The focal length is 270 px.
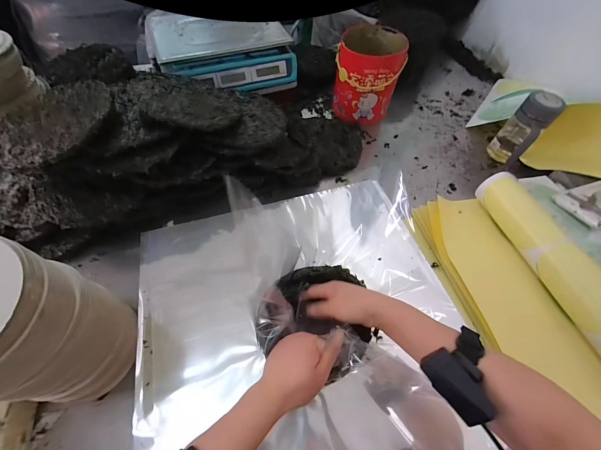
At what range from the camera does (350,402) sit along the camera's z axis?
44.8 centimetres

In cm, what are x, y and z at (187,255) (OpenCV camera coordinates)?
(-22.4, 6.0, 53.9)

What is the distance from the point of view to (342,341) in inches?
13.95

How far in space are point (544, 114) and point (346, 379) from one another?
0.717m

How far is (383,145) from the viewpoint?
74.7 cm

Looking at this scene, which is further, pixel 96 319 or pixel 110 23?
pixel 110 23

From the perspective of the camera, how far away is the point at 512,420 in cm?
26.7

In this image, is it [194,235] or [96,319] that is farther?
[194,235]

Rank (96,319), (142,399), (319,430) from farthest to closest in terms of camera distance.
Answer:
(319,430), (142,399), (96,319)

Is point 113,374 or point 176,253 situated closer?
point 113,374

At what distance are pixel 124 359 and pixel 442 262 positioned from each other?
1.922 ft

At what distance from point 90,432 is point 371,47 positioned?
1.016 metres

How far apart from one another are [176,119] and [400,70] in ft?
1.835

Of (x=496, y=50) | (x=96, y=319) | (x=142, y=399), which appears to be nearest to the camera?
(x=96, y=319)

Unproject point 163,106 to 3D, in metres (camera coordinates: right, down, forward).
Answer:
(-0.237, -0.206, 0.471)

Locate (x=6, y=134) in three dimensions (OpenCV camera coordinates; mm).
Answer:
(-485, -150, 447)

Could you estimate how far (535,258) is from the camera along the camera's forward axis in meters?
0.534

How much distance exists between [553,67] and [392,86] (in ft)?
1.867

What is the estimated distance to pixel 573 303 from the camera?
1.587 ft

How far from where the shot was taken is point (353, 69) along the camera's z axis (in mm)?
675

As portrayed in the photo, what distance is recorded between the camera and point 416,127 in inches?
31.49

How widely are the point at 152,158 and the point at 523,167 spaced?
872 millimetres

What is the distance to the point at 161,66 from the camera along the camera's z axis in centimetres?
64.0
